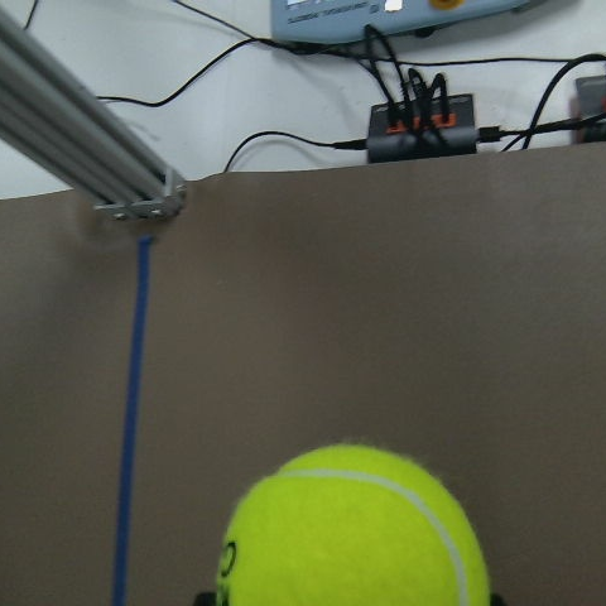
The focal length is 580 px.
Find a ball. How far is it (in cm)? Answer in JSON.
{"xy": [350, 527], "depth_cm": 13.2}
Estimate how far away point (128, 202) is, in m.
0.443
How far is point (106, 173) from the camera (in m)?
0.401
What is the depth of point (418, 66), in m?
0.553
